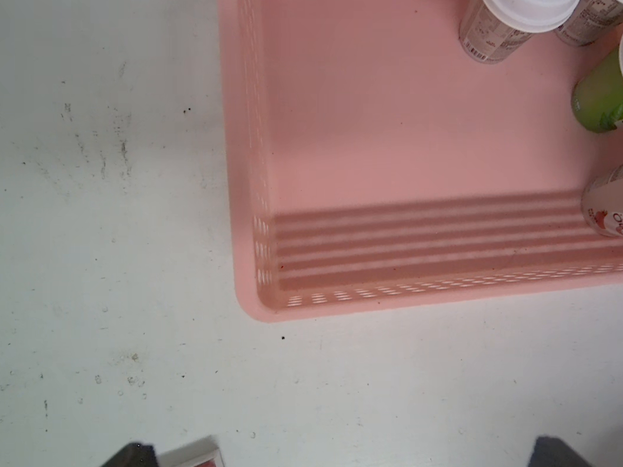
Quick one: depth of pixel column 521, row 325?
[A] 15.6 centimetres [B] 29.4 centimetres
[B] 29.4 centimetres
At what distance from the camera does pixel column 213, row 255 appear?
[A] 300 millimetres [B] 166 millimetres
[A] 300 millimetres
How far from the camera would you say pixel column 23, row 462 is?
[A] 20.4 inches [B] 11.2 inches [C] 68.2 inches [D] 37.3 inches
[B] 11.2 inches
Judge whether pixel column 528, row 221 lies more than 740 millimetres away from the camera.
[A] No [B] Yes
[A] No
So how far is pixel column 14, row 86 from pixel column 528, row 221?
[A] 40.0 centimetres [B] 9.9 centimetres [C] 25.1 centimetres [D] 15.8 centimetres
[A] 40.0 centimetres
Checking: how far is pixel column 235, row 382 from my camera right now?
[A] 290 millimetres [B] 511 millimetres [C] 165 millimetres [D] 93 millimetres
[A] 290 millimetres
